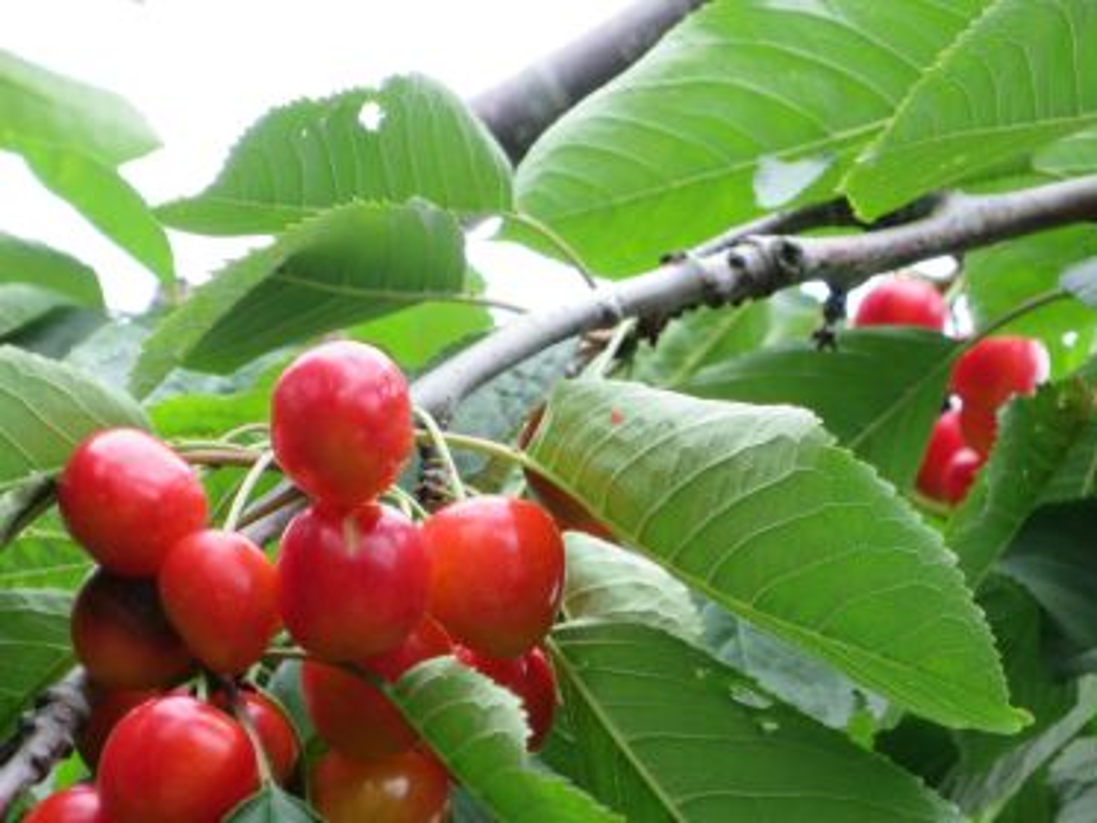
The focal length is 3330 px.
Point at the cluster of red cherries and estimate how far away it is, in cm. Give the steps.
Position in the image: (966, 383)
Endpoints: (922, 280), (983, 465)
Size in pixels = √((983 − 922)² + (465 − 280)²) = 195 px
Actual size ≈ 4.4 cm
Depth = focal length × actual size / size in pixels = 3330 × 4.4 / 195 = 75.1 cm
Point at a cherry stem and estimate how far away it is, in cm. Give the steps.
Position in the image: (442, 451)
Endpoints: (419, 407), (463, 498)
Size in pixels = √((463 − 419)² + (498 − 407)²) = 101 px
Actual size ≈ 1.5 cm
Depth = focal length × actual size / size in pixels = 3330 × 1.5 / 101 = 49.5 cm
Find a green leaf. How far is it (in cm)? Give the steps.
Position in the image: (777, 536)
Endpoints: (554, 395), (1024, 718)
Size in pixels = √((1024 − 554)² + (718 − 395)²) = 570 px
Actual size ≈ 8.2 cm
Depth = focal length × actual size / size in pixels = 3330 × 8.2 / 570 = 47.9 cm
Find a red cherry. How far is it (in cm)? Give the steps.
Position in the image: (342, 424)
Endpoints: (342, 342), (342, 507)
Size in pixels = 507 − 342 = 165 px
Actual size ≈ 2.3 cm
Depth = focal length × actual size / size in pixels = 3330 × 2.3 / 165 = 46.4 cm
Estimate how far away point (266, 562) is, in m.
0.461
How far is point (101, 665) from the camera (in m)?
0.456
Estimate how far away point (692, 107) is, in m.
0.625
